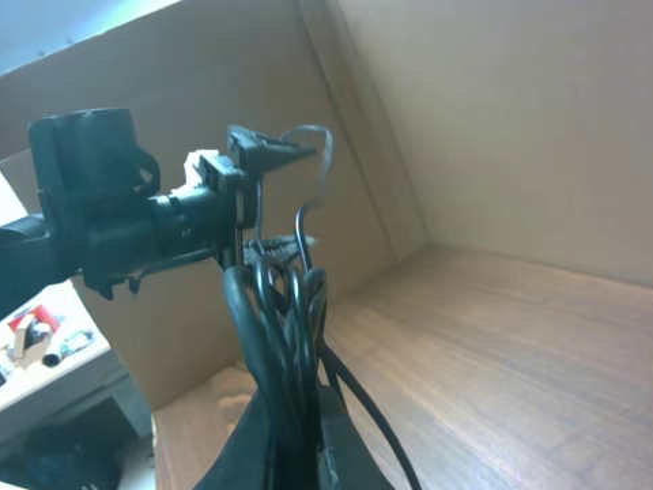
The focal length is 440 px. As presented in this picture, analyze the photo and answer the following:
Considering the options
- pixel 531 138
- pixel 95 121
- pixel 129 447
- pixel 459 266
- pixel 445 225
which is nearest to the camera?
pixel 95 121

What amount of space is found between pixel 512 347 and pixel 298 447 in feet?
2.237

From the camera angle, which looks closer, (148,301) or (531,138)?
(531,138)

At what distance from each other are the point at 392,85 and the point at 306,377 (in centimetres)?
95.5

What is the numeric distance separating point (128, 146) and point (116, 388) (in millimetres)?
2178

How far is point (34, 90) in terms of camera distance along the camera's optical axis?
80.5cm

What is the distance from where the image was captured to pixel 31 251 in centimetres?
29.4

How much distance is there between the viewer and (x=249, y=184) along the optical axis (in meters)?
0.348

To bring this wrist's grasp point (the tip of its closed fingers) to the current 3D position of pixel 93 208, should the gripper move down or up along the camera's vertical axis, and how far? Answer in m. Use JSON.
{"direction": "up", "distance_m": 0.061}

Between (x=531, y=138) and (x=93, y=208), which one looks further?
(x=531, y=138)

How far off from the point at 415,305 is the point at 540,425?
0.383 meters

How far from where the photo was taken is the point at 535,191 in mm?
782

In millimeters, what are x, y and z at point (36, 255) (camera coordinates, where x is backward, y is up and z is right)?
(-295, -7, -204)

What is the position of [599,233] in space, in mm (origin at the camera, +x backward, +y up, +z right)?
(-714, 18, 426)

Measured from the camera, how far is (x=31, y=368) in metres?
1.783

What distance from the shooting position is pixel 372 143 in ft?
3.440

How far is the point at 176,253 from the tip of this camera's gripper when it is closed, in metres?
0.276

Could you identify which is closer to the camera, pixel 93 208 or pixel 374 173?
pixel 93 208

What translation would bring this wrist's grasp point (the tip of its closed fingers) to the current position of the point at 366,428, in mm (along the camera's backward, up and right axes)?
(-558, -235, 64)

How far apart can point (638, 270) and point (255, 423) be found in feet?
2.574

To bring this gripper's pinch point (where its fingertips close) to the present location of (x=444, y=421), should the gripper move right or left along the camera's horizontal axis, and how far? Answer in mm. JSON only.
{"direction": "right", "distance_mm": 164}

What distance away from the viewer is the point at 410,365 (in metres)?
0.743

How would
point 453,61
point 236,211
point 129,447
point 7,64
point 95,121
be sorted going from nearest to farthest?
point 95,121
point 236,211
point 453,61
point 7,64
point 129,447

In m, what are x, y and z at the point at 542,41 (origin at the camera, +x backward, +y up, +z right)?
(-0.632, 0.285, 0.300)

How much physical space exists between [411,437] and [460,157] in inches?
21.46

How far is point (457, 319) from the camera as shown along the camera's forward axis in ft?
2.646

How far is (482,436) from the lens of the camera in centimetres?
56.0
